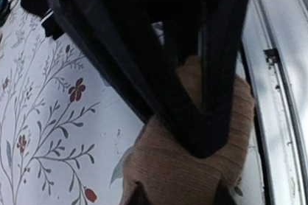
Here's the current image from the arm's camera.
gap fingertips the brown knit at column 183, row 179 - 2 centimetres
